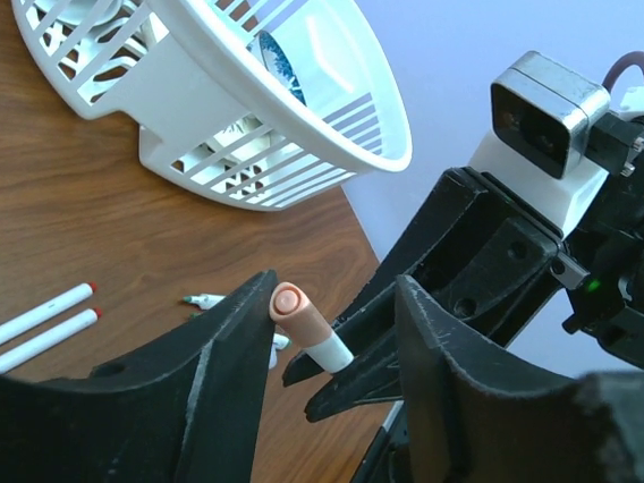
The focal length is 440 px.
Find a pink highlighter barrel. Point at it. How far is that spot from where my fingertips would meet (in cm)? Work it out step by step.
Where the fingertips would meet: pixel (335, 287), depth ≈ 14.8 cm
Pink highlighter barrel: pixel (293, 312), depth ≈ 13.3 cm
Ahead = object depth − fingertip depth = 13.3 − 14.8 = -1.5 cm
Right of the fingertips ≈ -1.2 cm
Down from the fingertips ≈ 0.5 cm
Distance = √(ahead² + right² + down²) = √((-1.5)² + (-1.2)² + 0.5²) = 2.0 cm
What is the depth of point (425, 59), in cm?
68.6
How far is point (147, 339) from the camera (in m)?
0.315
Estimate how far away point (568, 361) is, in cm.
67.8
